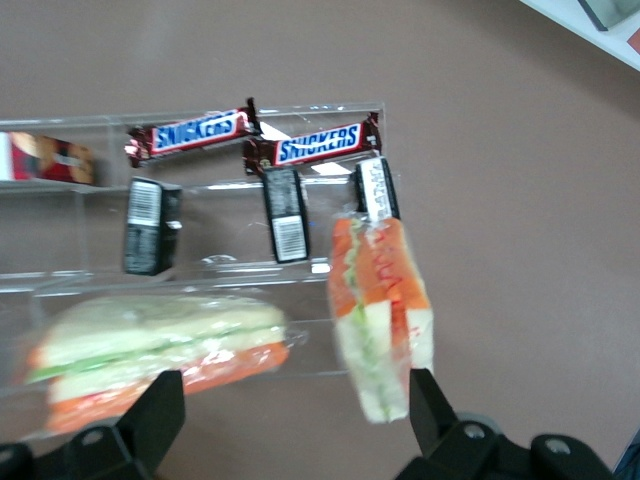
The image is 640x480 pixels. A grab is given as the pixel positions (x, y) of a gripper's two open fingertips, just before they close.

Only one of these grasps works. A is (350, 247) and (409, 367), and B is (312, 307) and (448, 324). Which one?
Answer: B

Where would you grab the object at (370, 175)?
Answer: [[311, 306], [447, 309]]

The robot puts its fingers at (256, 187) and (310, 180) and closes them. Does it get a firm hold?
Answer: Yes

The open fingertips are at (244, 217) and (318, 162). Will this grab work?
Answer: Yes

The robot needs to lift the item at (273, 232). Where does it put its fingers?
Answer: [[244, 210], [327, 191]]

